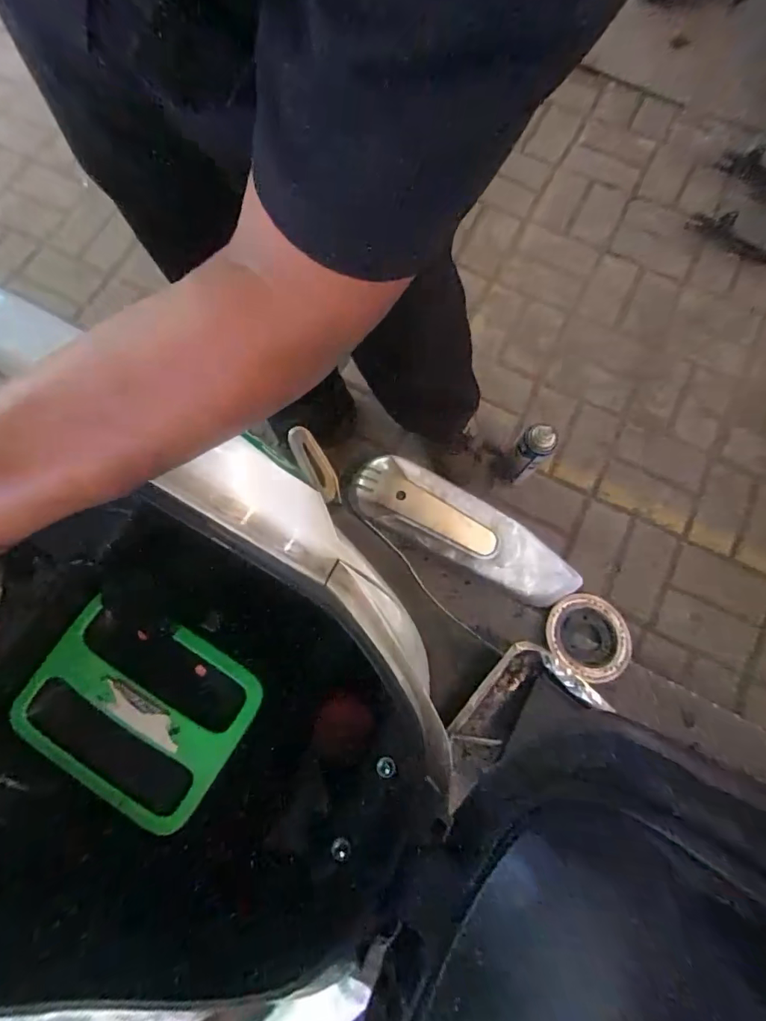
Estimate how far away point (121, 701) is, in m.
0.374
